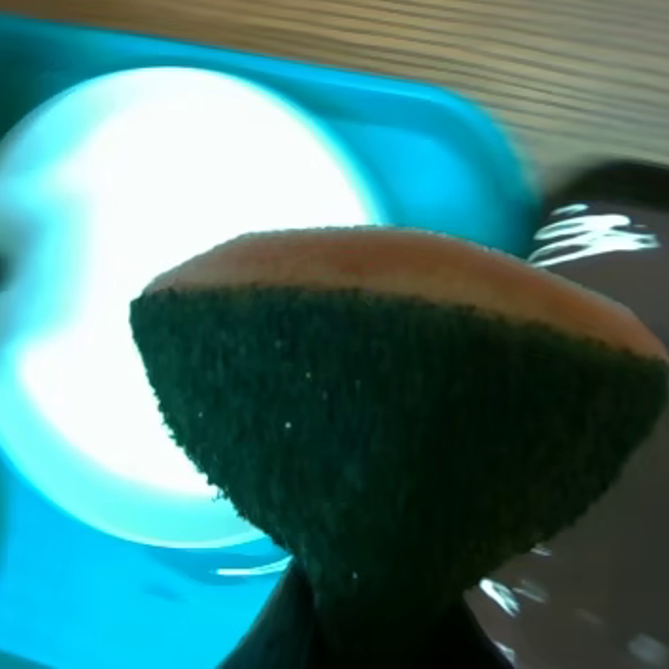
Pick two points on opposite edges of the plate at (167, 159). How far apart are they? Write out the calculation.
Actual span ≈ 19.9 cm
Edges: (60, 505), (227, 76)
Span in the image = √((227 - 60)² + (505 - 76)²) = 460 px
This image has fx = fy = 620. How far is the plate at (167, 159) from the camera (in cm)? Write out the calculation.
Depth = focal length × actual span / span in the image = 620 × 19.9 / 460 = 26.8 cm
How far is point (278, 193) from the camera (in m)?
0.24
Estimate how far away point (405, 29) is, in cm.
23.1
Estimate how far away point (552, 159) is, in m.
0.23
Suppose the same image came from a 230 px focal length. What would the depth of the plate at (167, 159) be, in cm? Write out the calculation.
Depth = focal length × actual span / span in the image = 230 × 19.9 / 460 = 9.9 cm
